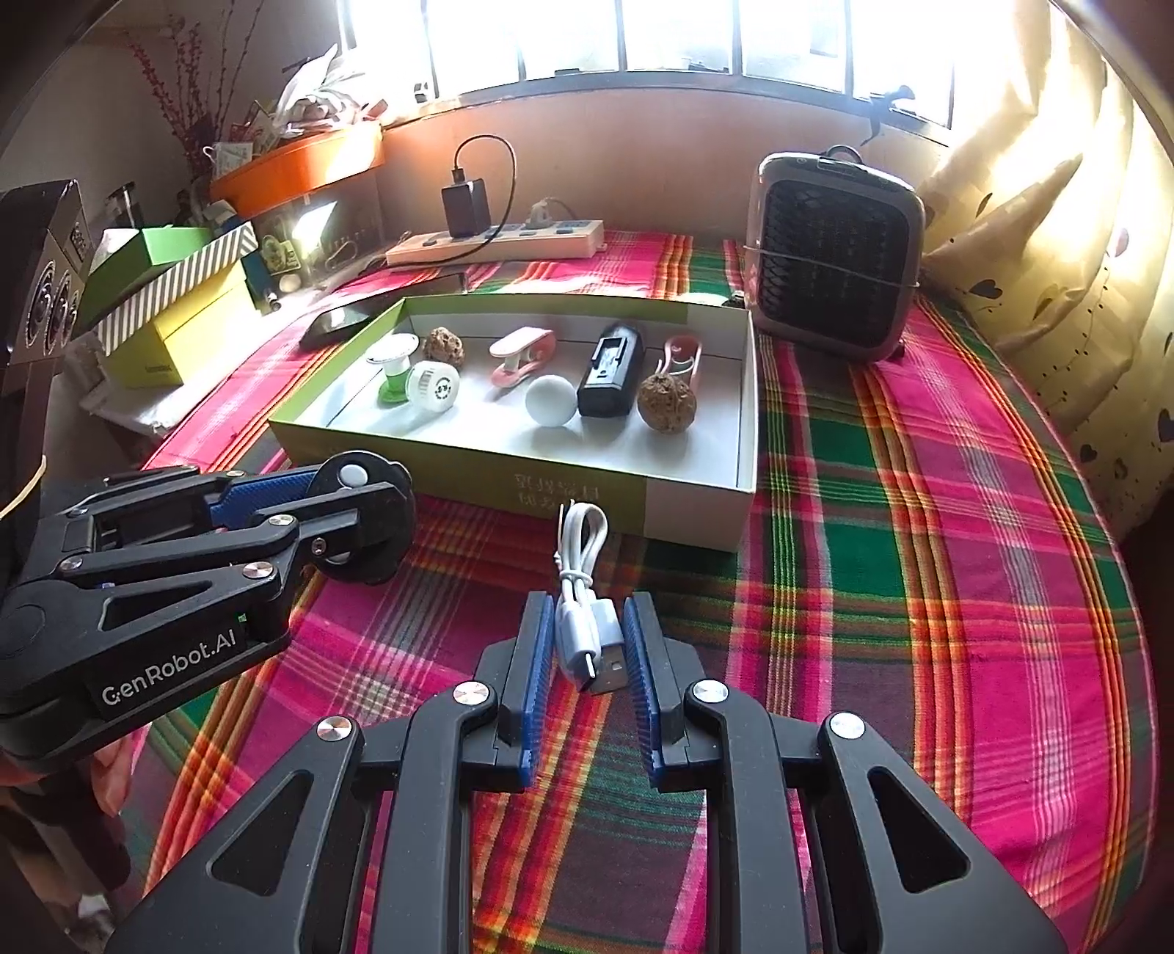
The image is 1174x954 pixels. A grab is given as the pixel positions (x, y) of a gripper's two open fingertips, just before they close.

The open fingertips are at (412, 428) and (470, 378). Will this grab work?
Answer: Yes

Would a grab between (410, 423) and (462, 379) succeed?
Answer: Yes

